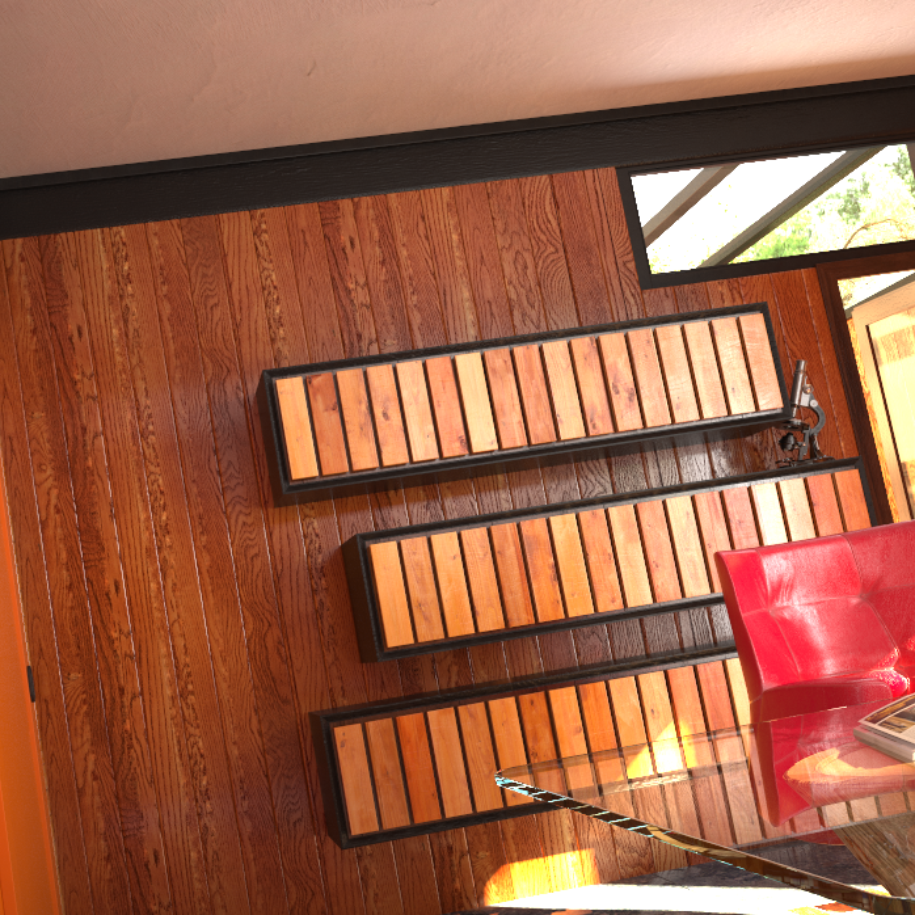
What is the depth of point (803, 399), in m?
3.74
